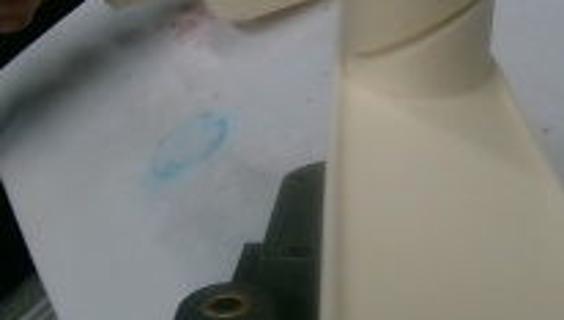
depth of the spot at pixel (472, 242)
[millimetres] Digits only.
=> 77
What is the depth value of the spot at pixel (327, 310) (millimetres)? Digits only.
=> 73
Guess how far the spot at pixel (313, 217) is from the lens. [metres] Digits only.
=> 0.092
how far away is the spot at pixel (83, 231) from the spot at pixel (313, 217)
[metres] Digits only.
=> 0.273
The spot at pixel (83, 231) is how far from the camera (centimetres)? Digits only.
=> 33.9
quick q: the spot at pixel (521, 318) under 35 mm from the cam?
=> no
